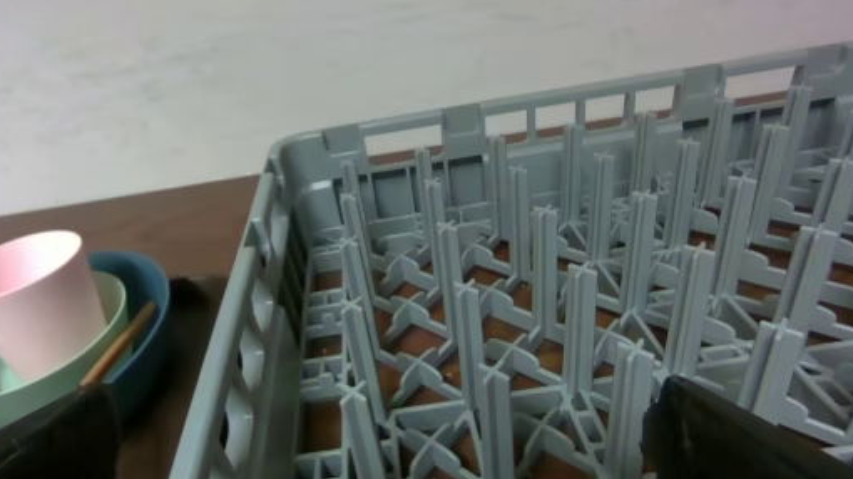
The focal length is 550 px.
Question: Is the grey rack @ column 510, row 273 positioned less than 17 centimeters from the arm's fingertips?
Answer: no

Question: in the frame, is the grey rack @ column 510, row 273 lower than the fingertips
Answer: No.

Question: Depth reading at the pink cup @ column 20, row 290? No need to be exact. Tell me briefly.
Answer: Estimated at 30 centimeters.

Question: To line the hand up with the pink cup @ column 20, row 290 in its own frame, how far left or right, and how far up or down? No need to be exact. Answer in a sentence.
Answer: Move the gripper 20 centimeters left and 9 centimeters down.

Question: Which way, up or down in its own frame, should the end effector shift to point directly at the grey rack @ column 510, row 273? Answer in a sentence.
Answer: The gripper should go down.

